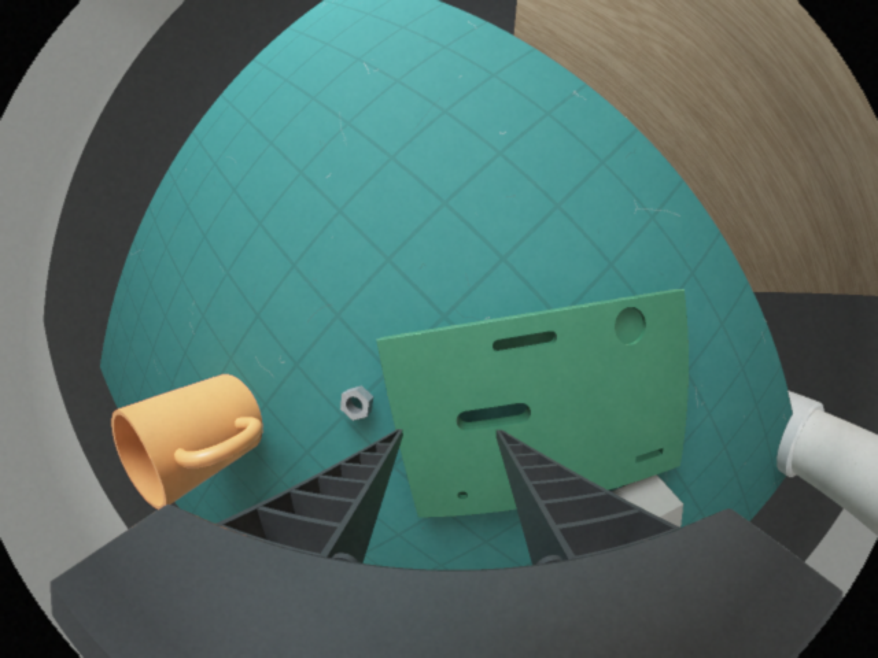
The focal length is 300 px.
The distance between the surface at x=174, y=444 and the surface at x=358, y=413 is 12.7 centimeters.
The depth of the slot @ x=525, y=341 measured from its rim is 0.7 centimeters.
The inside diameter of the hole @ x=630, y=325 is 2.3 centimeters.
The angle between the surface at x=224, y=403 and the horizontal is 90 degrees.
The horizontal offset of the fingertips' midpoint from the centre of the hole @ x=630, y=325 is 12.1 centimeters.
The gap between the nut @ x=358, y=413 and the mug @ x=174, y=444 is 5.9 centimeters.
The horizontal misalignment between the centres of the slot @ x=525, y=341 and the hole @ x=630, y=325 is 6.9 centimeters.
